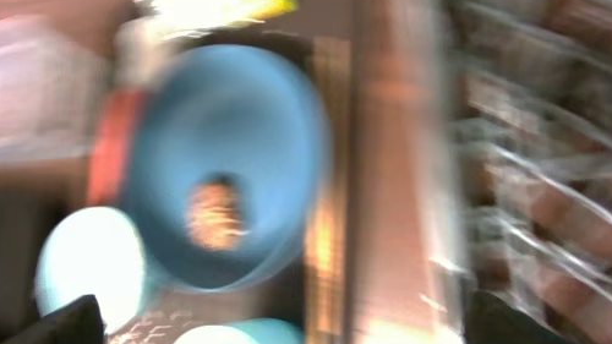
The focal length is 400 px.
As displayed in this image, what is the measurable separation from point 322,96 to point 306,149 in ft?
0.163

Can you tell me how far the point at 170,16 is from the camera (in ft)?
1.271

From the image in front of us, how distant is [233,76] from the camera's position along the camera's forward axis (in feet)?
1.141

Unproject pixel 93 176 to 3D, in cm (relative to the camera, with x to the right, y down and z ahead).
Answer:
(-22.2, 0.5, 40.3)

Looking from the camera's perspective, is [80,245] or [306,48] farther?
[80,245]

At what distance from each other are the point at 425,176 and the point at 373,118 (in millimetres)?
62

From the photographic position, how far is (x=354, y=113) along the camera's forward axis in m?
0.323

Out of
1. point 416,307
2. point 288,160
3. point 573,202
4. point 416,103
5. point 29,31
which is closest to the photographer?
point 573,202

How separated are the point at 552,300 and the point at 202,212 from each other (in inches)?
10.30

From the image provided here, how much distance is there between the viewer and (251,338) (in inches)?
9.93

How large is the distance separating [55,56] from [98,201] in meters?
0.157

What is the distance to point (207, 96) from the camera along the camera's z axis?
0.367 m

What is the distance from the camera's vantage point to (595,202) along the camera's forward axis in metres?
0.250

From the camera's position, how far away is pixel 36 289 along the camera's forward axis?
431mm

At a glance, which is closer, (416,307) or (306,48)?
(416,307)

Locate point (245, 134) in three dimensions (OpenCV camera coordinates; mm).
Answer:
(-55, -34, 358)

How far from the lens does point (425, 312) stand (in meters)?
0.285

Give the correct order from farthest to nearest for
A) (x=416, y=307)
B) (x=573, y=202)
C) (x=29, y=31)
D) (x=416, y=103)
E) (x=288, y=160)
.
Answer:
1. (x=29, y=31)
2. (x=288, y=160)
3. (x=416, y=103)
4. (x=416, y=307)
5. (x=573, y=202)

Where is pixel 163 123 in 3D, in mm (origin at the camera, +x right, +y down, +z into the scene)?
(-136, -47, 374)

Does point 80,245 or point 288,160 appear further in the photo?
point 80,245

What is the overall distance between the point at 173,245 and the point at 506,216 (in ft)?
0.886

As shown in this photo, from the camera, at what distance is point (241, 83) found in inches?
13.76

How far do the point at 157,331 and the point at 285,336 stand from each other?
148 millimetres
